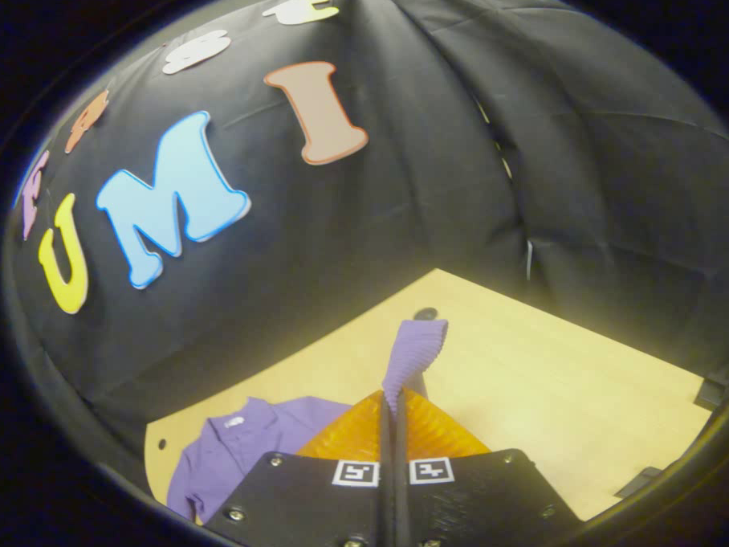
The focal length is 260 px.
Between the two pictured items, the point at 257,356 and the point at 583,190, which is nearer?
the point at 583,190

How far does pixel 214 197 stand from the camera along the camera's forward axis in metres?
0.407

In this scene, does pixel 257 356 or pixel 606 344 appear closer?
pixel 606 344

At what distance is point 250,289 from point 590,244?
0.744m

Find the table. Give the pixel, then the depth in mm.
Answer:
(558, 386), 236 mm

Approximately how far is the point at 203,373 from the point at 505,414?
2.074ft

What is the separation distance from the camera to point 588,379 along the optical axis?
0.704 feet

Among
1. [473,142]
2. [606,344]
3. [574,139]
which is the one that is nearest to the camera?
[606,344]

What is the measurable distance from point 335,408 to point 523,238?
2.070 ft

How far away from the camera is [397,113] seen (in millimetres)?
477

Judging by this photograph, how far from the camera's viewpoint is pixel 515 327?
1.209 ft

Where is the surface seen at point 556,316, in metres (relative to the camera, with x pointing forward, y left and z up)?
(0.579, -0.549, -0.137)

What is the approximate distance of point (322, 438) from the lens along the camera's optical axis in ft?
0.281

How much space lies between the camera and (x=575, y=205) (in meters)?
0.391

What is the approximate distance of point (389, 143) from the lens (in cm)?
51.5

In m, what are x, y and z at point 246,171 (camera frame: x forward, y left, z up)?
(0.418, 0.228, 0.219)

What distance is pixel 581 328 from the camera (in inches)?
11.35

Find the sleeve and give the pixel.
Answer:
(412,356)

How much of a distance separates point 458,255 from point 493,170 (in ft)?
0.859
